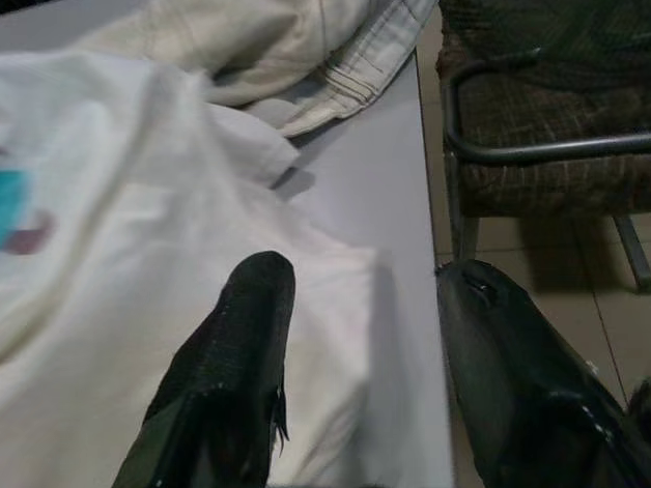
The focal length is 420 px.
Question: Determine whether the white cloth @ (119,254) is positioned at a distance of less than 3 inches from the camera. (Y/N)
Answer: N

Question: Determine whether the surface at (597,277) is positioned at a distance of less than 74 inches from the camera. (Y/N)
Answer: Y

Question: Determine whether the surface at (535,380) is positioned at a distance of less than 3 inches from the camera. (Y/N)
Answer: Y

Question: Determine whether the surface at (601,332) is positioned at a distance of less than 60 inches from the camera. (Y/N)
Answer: Y

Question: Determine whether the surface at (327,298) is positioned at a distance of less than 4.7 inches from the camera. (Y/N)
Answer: N

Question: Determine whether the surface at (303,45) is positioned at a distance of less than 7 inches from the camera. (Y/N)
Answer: N

